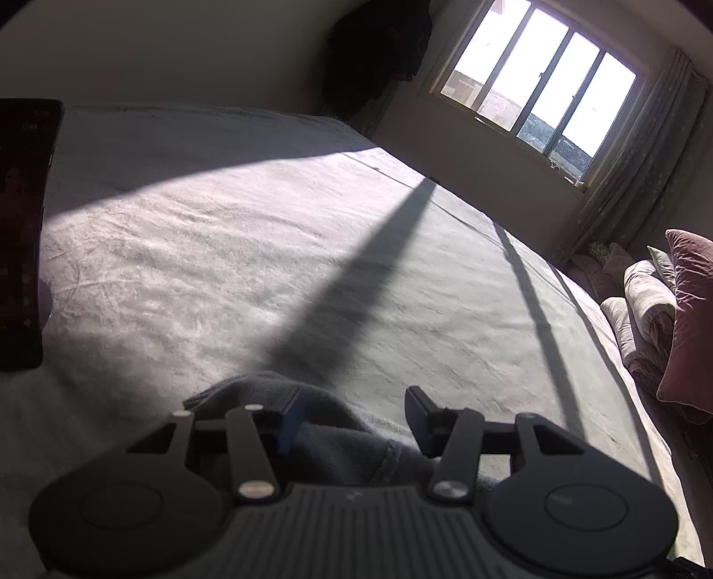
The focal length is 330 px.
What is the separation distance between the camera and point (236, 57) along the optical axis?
1145mm

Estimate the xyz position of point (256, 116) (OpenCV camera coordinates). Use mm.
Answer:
(-296, -597, 850)

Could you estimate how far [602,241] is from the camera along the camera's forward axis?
1732 mm

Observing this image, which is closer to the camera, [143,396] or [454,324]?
[143,396]

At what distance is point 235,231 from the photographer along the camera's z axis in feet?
1.082

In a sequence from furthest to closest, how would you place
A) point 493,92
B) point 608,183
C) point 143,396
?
point 493,92
point 608,183
point 143,396

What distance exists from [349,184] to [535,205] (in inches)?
76.70

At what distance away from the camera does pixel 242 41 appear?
3.586ft

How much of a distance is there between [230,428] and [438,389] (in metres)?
0.239

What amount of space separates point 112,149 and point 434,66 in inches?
92.49

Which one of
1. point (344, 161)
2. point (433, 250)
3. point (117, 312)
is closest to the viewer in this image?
point (117, 312)

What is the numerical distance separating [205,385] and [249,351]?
0.045 meters

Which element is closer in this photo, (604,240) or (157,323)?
(157,323)

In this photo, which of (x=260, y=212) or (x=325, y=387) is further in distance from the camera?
(x=260, y=212)

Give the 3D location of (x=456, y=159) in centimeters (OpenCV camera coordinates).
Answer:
(73.0, -110.2, 211.5)

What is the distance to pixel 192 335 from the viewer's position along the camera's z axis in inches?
8.26

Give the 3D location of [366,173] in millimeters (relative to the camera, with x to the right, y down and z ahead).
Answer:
(35, -378, 843)

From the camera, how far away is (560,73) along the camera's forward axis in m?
1.621

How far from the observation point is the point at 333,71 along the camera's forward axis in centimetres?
167.4

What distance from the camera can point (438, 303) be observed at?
41.9 centimetres

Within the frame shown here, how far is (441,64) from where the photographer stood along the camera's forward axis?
183.4cm

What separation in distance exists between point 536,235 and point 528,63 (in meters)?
1.368

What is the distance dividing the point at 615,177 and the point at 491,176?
3.013 feet
